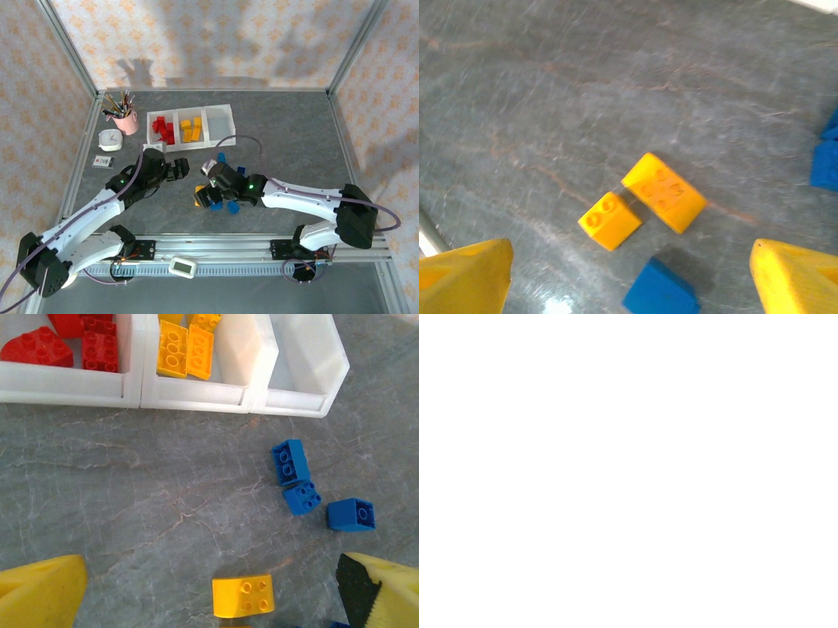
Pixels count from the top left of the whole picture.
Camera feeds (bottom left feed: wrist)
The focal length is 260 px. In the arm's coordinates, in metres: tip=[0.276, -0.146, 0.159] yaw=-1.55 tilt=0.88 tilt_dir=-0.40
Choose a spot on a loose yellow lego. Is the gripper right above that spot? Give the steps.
Loose yellow lego: pixel (243, 596)
Where the gripper would land: (134, 563)
Gap right in the image ≈ 0.095 m
Gap up in the image ≈ -0.029 m
Image right, in the arm's axes = (cos(yaw), sin(yaw)) = (cos(-1.55), sin(-1.55)) = (0.021, -1.000)
Image up, in the arm's axes = (-sin(yaw), cos(yaw)) = (1.000, 0.021)
Move = gap right * image right + gap up * image up = 0.095 * (0.021, -1.000) + (-0.029) * (1.000, 0.021) = (-0.027, -0.096) m
New position = tip + move = (0.276, -0.146) + (-0.027, -0.096) = (0.249, -0.242) m
Length of the move = sqrt((-0.027)^2 + (-0.096)^2) = 0.100 m
Lined up (within 0.02 m)? 0.100 >= 0.02, so no
